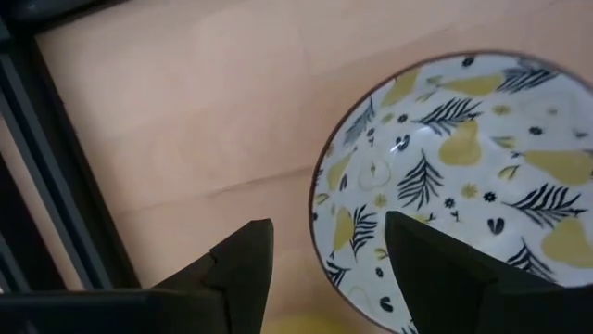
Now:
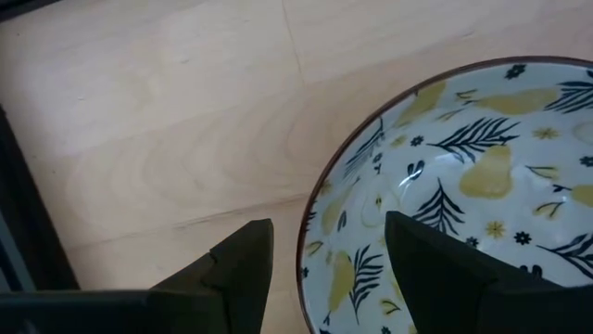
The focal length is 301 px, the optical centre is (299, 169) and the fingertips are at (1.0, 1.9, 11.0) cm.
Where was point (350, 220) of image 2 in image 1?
[349, 183]
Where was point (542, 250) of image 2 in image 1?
[505, 205]
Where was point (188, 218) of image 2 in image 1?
[215, 188]
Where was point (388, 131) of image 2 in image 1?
[378, 109]
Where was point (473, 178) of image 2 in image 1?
[450, 149]
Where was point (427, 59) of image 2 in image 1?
[411, 52]
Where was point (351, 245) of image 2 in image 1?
[351, 203]
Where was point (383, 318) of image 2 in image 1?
[377, 262]
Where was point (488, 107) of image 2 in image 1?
[455, 89]
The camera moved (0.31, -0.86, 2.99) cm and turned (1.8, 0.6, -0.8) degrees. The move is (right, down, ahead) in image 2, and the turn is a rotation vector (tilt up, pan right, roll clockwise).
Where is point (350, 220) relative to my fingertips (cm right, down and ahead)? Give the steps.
Same point in image 1: (349, 183)
Lens distortion: small
With the camera's turn undone = (349, 183) rotated by (-1.8, -0.6, 0.8) degrees = (346, 193)
Shift in y = 193 − 220 = -27 px
Pixels from centre = 193 − 169 = 24 px
Depth = (focal length × move down − pixels from centre × move ahead) ÷ shift = (301 × (-0.86) − 24 × 2.99) ÷ (-27) = (-258.86 − 71.76) ÷ (-27) = -330.62 ÷ (-27) = 12.2 cm
Right of the camera = (x − centre x) × depth ÷ focal length = (350 − 299) × 12.2 ÷ 301 = 2.1 cm
Down from the camera = (y − centre y) × depth ÷ focal length = (220 − 169) × 12.2 ÷ 301 = 2.1 cm
From the fingertips = (right, down, depth) − fingertips = (2.1, 2.1, 12.2) − (1.0, 1.9, 11.0) = (1.1, 0.2, 1.2) cm
If I closed now, would that point be between the fingertips? maybe
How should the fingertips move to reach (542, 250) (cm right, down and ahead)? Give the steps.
Same point in image 1: (505, 205)
Lens distortion: small
With the camera's turn undone = (505, 205) rotated by (-1.8, -0.6, 0.8) degrees = (501, 217)
Shift in x = 501 − 542 = -41 px
Pixels from centre = 501 − 299 = 202 px
Depth = (focal length × move right − pixels from centre × move ahead) ÷ shift = (301 × 0.31 − 202 × 2.99) ÷ (-41) = (93.31 − 603.98) ÷ (-41) = -510.67 ÷ (-41) = 12.5 cm
Right of the camera ≈ 10.3 cm
Down from the camera ≈ 3.4 cm
From the fingertips = (right, down, depth) − fingertips = (10.3, 3.4, 12.5) − (1.0, 1.9, 11.0) = (9.3, 1.5, 1.5) cm
If I closed now, would that point be between the fingertips? no
